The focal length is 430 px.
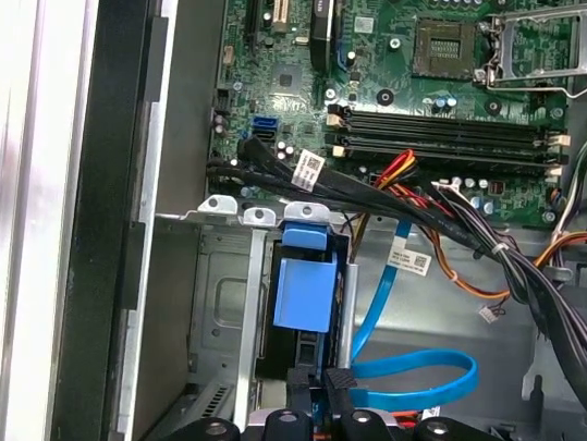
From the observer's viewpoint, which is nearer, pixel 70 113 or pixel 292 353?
pixel 292 353

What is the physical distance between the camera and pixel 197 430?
105 mm

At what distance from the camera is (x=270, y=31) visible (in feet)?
1.03

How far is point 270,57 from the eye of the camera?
31.3 cm

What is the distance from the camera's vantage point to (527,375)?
25.5 centimetres

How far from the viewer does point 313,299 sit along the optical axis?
165mm

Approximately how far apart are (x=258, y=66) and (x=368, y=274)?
170 mm

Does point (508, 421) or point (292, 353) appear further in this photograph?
point (508, 421)

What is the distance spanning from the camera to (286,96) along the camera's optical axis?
311 mm

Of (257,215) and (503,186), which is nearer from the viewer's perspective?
(257,215)

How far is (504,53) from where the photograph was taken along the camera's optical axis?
29.8 cm

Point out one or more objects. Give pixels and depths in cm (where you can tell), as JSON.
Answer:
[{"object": "motherboard", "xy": [422, 88], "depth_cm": 30.8}, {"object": "disk", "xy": [304, 294], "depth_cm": 16.5}, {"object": "blue cable", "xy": [417, 400]}]

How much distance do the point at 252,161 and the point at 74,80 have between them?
0.18 meters

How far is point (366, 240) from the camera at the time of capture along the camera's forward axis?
0.32 meters

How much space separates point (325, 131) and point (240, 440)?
23.5cm

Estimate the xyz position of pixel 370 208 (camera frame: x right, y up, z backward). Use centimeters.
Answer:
(4.3, 0.7, -24.2)

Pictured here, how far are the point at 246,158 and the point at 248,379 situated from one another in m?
0.15

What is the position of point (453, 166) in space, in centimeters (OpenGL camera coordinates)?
(10.6, 3.6, -28.8)
